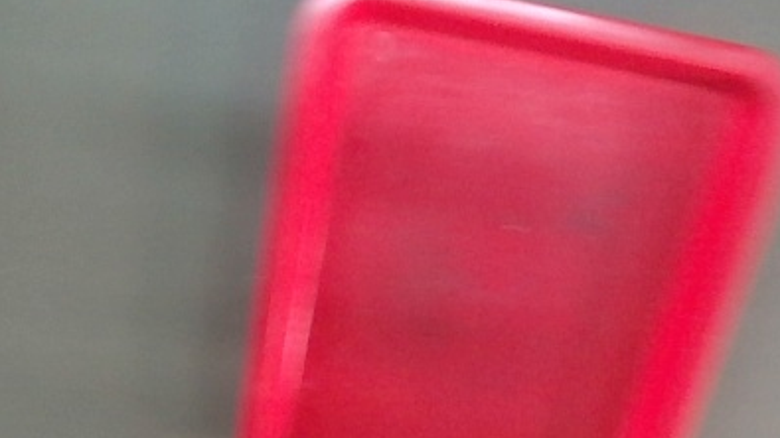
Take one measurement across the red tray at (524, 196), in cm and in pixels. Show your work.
Real span: about 26.9 cm
Edges: (268, 234), (728, 326)
Span in the image = sqrt((728 - 268)^2 + (326 - 234)^2) = 469 px
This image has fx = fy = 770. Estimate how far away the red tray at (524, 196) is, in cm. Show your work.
Depth = focal length * real span / span in the image = 770 * 26.9 / 469 = 44.2 cm
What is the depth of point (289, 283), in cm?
44.9
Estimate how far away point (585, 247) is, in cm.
45.3
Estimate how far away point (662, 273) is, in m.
0.456
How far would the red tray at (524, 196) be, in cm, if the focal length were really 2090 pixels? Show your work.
Depth = focal length * real span / span in the image = 2090 * 26.9 / 469 = 119.9 cm
